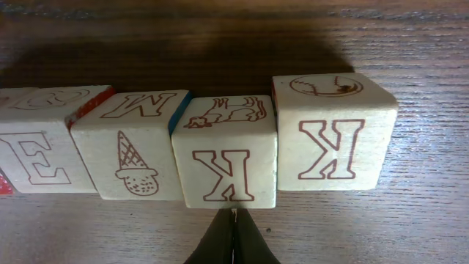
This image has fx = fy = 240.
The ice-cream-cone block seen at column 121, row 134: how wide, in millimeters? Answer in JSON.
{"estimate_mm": 29}
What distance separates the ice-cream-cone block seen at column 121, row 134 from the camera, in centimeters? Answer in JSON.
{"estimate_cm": 6.8}
